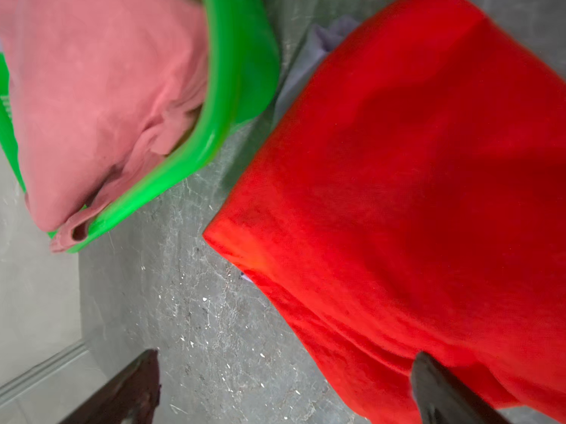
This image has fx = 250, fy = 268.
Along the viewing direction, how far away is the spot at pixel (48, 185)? 23.3 centimetres
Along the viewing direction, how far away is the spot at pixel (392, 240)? 13.3 centimetres
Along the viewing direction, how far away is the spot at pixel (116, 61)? 16.9 centimetres
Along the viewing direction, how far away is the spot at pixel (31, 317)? 61.7 centimetres
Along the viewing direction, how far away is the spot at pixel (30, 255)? 51.3 centimetres
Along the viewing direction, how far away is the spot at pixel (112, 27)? 15.5 centimetres
